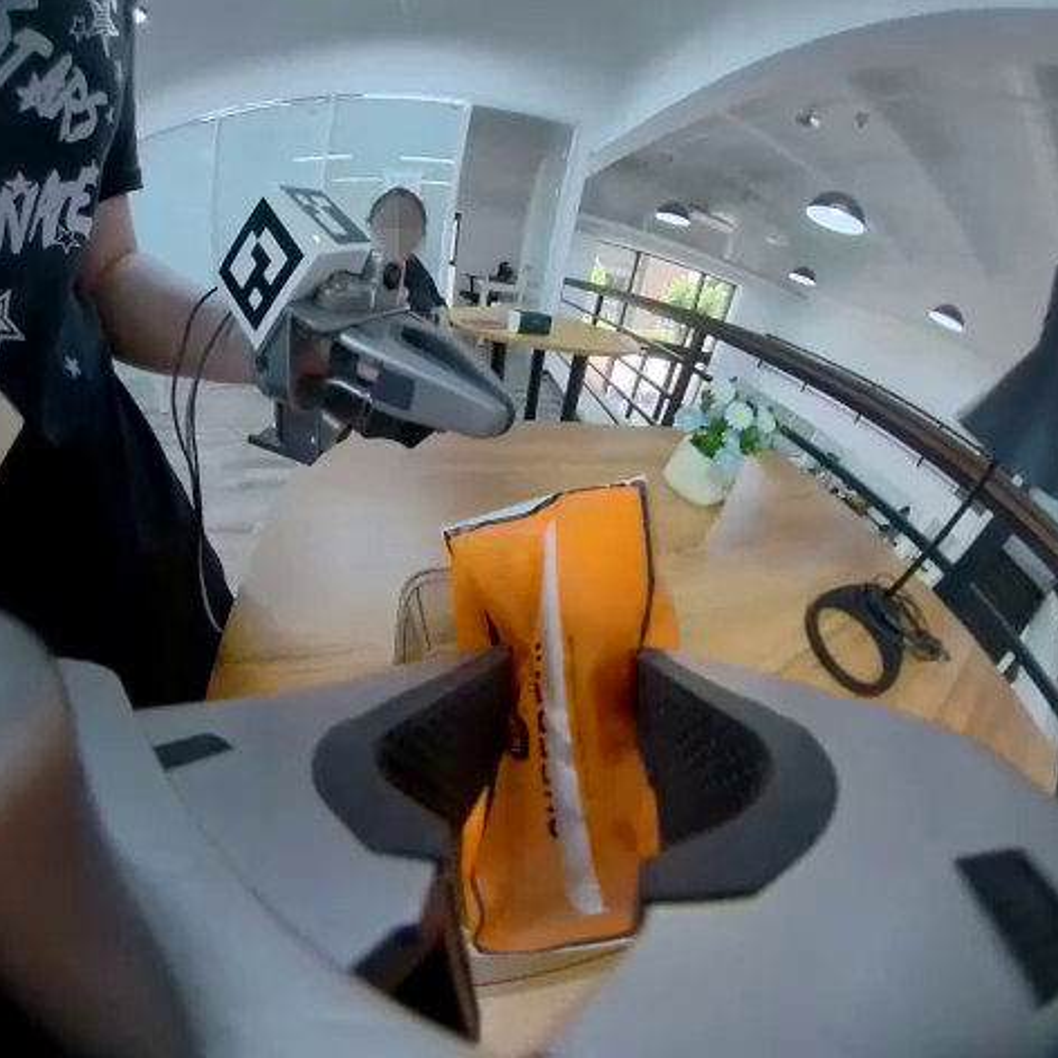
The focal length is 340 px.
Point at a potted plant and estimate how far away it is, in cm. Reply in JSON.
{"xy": [727, 431], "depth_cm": 41.7}
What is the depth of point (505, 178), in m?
4.071
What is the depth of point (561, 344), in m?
1.294
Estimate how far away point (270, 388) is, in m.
0.150
